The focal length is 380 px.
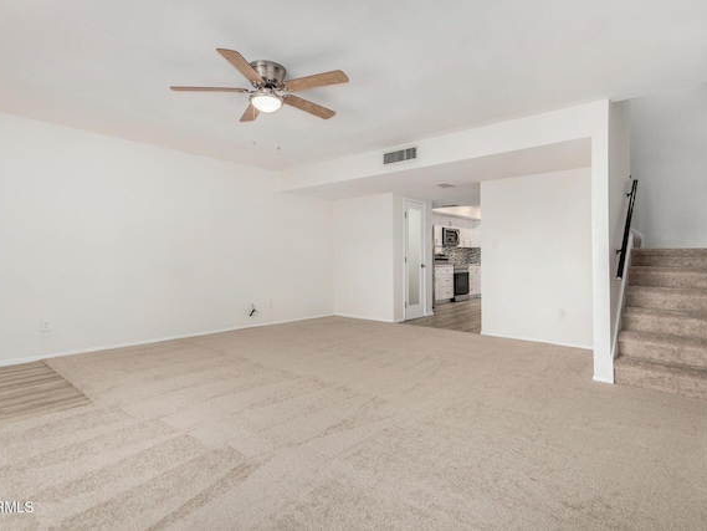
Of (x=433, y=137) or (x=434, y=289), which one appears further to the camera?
(x=434, y=289)

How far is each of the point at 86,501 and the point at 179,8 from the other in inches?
103

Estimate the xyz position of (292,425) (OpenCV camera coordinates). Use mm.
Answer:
(-400, 1048, 2460)

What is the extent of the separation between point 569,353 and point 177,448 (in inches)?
165

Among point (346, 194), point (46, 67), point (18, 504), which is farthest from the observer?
point (346, 194)

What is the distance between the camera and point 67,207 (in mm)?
4208

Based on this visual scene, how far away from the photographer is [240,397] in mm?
2959

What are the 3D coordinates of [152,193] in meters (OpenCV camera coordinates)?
(-2.65, -0.95, 4.89)

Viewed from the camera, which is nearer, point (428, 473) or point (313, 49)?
point (428, 473)

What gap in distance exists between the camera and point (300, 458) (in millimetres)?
2062

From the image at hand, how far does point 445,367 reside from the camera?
3.82m

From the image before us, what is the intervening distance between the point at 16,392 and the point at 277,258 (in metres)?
3.86

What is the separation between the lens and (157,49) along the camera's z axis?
8.44ft

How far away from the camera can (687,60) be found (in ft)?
9.26

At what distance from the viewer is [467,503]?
171 cm

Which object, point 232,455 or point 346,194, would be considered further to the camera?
point 346,194

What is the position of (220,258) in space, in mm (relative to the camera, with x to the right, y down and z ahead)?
(-2004, -111, 5628)

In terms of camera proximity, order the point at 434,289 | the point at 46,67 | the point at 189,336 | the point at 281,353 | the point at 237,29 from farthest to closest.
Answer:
the point at 434,289 > the point at 189,336 > the point at 281,353 > the point at 46,67 > the point at 237,29

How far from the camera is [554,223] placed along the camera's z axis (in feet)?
16.4

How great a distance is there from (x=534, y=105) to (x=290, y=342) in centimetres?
381

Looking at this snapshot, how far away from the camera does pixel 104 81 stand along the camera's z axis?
10.00ft

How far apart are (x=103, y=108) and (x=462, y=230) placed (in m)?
8.64

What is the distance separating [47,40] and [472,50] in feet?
9.40
